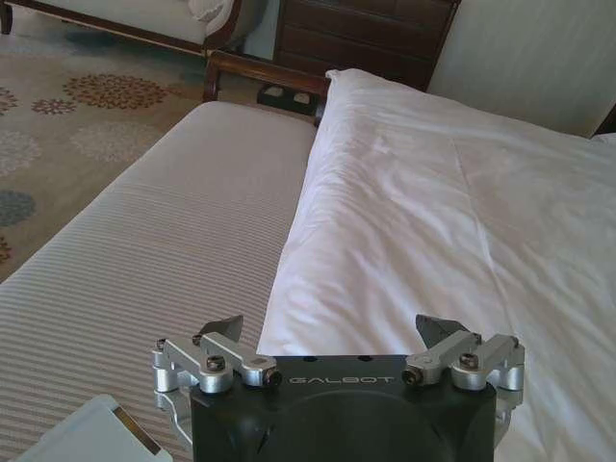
Would you say the spot at pixel (474, 73) or the spot at pixel (494, 218) is farther from the camera? Reply in plain English.
Answer: The spot at pixel (474, 73) is further.
Where along the depth axis is the spot at pixel (455, 30), counting from the camera, in cm? Roughly is fine. Reply in plain English.
Answer: Maybe 287 centimetres.
From the camera's point of view, is the spot at pixel (585, 54) or the spot at pixel (408, 160) farther away? Reply in plain English.
Answer: The spot at pixel (585, 54), it's more distant.
Guess how far the spot at pixel (443, 83) is from the lens. I need it in cm. Roughly is fine. Reply in plain English.
Answer: The camera is 310 centimetres from the spot at pixel (443, 83).
